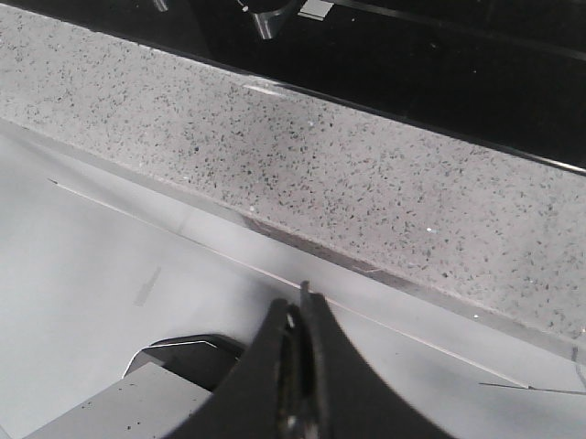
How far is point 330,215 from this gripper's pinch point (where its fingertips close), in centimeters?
14.4

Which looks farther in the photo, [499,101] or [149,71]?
[149,71]

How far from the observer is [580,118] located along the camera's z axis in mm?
244

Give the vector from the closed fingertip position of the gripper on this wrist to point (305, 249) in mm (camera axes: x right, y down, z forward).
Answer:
(6, -7, 156)

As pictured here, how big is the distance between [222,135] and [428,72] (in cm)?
13.1

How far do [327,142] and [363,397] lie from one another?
21.3cm

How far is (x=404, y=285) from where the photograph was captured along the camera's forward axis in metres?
0.25

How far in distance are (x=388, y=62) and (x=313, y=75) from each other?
4.6 centimetres

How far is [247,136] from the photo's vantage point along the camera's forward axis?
0.28 metres

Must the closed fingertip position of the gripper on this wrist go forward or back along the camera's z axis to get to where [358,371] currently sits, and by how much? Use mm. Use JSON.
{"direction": "back", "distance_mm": 38}

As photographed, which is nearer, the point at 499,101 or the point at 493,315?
the point at 493,315

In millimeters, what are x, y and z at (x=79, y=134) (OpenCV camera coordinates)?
(-141, -49, 303)

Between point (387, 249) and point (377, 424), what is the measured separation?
0.610 ft

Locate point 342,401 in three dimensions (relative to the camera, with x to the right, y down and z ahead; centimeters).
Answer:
(0.8, 3.0, 7.0)

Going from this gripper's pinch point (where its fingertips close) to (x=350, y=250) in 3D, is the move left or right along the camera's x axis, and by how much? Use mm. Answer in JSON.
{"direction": "right", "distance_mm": 30}

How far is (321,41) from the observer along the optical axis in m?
0.29

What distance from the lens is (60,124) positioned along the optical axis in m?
0.31

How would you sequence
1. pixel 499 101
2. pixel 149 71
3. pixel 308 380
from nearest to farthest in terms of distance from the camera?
1. pixel 308 380
2. pixel 499 101
3. pixel 149 71

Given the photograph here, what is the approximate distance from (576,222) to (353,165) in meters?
0.12

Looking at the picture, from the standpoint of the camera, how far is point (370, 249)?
0.806ft

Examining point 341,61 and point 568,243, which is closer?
point 568,243

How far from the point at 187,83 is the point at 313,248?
0.461ft

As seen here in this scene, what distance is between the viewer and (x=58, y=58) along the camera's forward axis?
32.9cm

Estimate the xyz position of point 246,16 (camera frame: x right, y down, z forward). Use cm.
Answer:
(-2.9, -13.0, 30.7)

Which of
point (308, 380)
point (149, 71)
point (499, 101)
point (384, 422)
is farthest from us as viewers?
point (149, 71)

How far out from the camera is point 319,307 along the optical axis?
105 mm

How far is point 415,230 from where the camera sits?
0.803 ft
